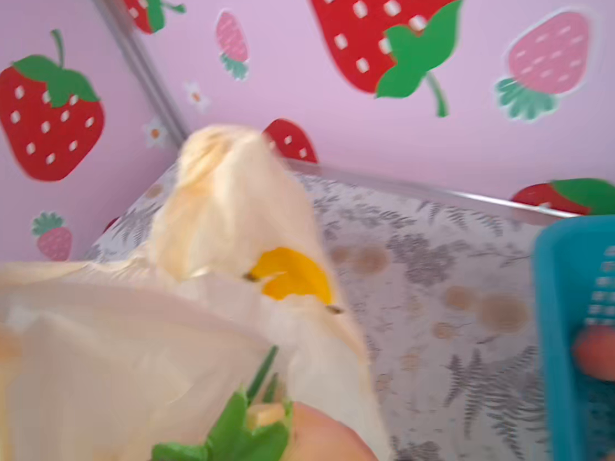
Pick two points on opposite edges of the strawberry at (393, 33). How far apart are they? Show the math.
Physical size ~ 15.4 cm
Edge pixels: (322, 33), (456, 33)
Size in pixels = 456 - 322 = 134 px
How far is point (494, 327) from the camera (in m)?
0.353
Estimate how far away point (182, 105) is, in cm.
75.5
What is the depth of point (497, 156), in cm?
42.1
